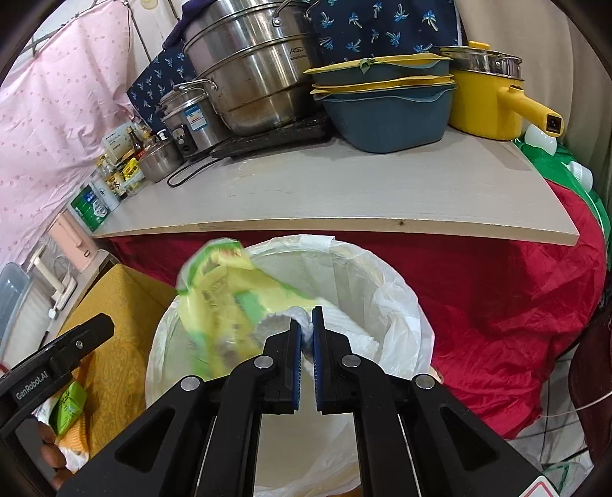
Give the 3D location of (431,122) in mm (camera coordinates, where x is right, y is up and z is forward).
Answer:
(176, 191, 264)

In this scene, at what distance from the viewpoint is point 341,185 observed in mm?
279

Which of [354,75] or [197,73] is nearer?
[354,75]

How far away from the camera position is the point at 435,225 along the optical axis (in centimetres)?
19.5

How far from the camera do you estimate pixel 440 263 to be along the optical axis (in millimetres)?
347

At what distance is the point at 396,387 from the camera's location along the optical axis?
0.067 metres

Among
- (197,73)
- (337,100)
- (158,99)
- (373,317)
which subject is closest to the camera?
(373,317)

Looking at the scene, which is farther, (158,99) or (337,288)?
(158,99)

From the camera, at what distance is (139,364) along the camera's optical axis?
0.722 feet

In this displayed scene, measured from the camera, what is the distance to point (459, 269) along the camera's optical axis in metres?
0.342

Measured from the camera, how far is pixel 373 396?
5.9cm

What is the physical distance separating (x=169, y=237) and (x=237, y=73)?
1.540ft

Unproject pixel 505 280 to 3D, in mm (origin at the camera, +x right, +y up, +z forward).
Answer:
(347, -42, 309)

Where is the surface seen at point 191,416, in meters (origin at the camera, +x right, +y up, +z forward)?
(-0.033, -0.045, 0.050)

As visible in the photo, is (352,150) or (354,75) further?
(352,150)

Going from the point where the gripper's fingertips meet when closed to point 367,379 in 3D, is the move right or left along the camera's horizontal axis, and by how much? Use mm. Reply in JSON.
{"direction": "right", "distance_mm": 18}

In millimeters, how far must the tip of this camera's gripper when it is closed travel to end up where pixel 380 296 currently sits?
71

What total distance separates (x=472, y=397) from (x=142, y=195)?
1196 mm

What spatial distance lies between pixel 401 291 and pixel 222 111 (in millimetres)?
484

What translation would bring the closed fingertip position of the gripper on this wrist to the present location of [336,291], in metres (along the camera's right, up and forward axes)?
(0.031, -0.002, 0.134)

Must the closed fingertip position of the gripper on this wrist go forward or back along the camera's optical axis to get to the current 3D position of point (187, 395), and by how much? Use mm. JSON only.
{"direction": "back", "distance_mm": 72}

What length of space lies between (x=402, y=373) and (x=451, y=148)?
323 millimetres

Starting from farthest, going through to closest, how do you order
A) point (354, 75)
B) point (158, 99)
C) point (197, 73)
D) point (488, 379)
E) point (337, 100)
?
point (158, 99), point (488, 379), point (197, 73), point (337, 100), point (354, 75)

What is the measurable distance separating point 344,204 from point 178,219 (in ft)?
0.968

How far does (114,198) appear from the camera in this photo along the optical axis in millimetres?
783

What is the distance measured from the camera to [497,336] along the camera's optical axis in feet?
1.340

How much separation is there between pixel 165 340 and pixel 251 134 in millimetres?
424
